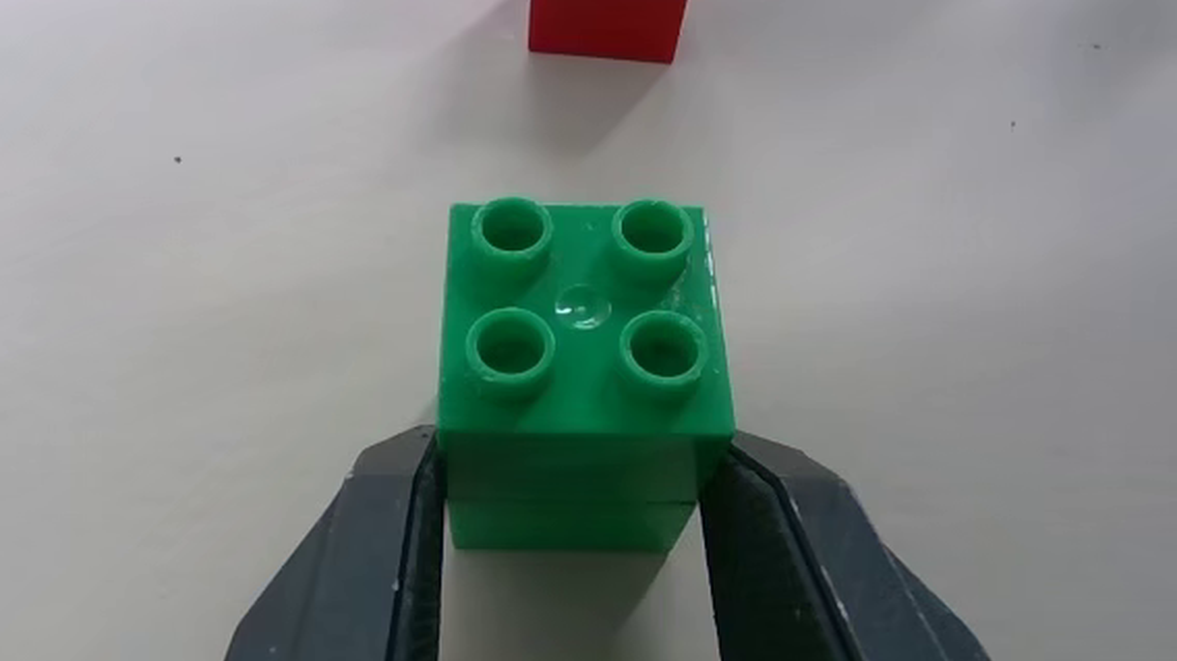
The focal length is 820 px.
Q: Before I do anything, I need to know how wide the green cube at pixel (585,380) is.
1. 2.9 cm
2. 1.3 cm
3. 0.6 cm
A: 1. 2.9 cm
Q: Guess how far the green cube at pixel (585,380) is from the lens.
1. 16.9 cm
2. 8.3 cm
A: 2. 8.3 cm
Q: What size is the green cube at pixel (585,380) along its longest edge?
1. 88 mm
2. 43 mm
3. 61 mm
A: 2. 43 mm
